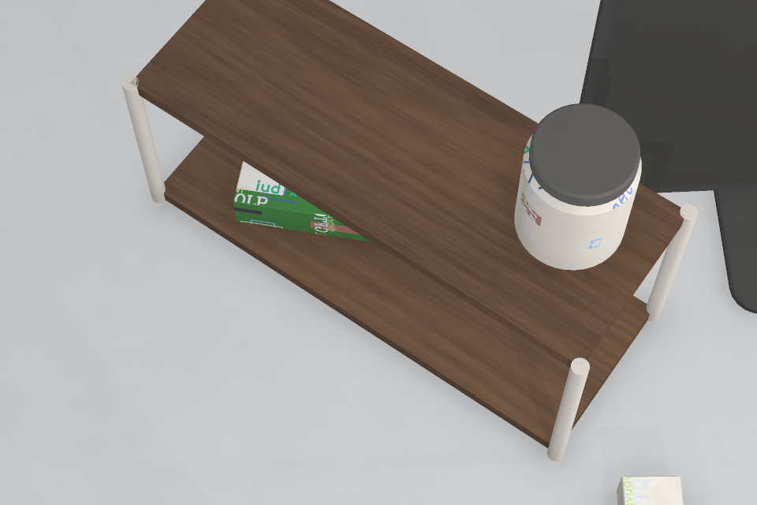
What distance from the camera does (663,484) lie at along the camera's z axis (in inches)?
51.63

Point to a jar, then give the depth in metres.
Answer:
[577,186], 1.127 metres

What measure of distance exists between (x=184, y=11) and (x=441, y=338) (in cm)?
42.1

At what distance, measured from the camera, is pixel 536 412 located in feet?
4.475

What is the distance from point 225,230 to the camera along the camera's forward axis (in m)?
1.441

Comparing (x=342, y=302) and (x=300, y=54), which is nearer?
(x=300, y=54)

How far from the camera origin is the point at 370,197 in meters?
1.253

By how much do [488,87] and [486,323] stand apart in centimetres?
24.6

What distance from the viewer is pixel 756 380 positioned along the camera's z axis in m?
1.390

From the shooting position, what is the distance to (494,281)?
4.007ft

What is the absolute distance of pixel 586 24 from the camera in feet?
5.093

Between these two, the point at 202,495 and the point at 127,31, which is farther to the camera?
the point at 127,31

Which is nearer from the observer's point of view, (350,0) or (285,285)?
(285,285)

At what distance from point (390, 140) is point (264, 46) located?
0.134m

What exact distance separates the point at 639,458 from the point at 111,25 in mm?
642

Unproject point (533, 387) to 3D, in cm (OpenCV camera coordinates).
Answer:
(13.1, 11.4, 137.4)

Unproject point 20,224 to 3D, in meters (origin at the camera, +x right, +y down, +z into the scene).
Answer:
(-0.321, -0.025, 1.458)

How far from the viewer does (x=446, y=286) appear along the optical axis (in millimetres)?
1228
